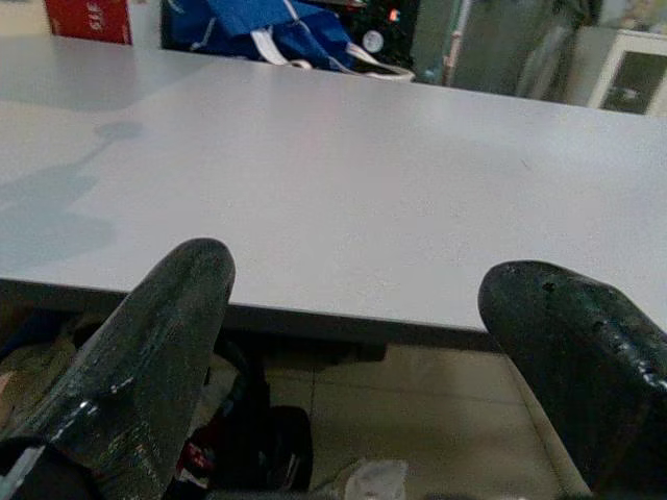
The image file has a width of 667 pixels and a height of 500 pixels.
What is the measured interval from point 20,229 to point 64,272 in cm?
5.1

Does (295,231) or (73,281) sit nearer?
(73,281)

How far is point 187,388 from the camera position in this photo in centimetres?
7.3

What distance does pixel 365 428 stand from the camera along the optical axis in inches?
36.48

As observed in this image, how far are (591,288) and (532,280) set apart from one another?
1.2 cm

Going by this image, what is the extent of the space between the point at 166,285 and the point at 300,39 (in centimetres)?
91.3

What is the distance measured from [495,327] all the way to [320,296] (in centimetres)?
11.5

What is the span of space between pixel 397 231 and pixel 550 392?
0.194 m

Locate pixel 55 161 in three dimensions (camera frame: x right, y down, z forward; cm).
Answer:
(-19.3, -5.8, 29.3)

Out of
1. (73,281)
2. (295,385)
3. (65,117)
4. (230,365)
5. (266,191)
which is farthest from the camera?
(295,385)

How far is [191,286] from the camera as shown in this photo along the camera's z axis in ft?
0.259

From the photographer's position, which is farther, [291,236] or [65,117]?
[65,117]

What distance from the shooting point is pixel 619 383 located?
62 millimetres

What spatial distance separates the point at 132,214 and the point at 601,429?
244 millimetres

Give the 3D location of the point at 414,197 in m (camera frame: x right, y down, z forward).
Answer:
(0.062, -0.036, 0.322)

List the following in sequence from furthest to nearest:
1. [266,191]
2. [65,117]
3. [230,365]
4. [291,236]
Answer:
[230,365] > [65,117] > [266,191] > [291,236]

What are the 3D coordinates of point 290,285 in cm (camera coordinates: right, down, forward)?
(-2.1, 2.0, 20.8)

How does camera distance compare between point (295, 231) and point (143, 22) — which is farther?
point (143, 22)

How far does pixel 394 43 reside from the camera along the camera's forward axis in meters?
1.054

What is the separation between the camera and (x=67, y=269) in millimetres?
196

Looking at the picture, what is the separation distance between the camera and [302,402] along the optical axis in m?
0.966

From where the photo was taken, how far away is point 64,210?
239mm

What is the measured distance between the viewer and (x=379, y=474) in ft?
2.714
